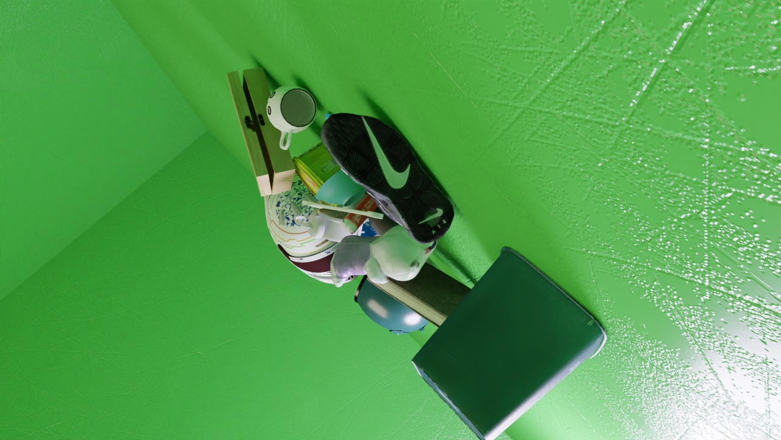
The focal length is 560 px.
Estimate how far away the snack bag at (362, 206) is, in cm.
114.7
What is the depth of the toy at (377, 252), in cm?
108.6
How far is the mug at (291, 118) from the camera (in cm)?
106.5
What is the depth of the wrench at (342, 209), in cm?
109.9
